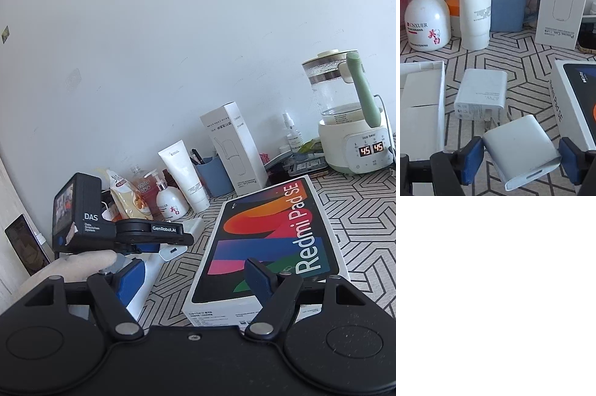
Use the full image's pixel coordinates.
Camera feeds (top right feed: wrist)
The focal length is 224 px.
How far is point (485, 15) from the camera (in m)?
0.324
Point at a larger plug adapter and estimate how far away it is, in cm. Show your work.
Location: (480, 96)
Endpoints: (457, 94), (506, 97)
Span in the image = √((506 − 457)² + (97 − 94)²) = 49 px
True span ≈ 5.3 cm
Distance from the camera = focal length × true span / span in the image = 224 × 5.3 / 49 = 24.2 cm
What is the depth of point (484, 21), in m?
0.329
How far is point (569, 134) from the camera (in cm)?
21.7
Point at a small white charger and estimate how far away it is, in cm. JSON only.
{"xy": [520, 151], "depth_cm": 13.3}
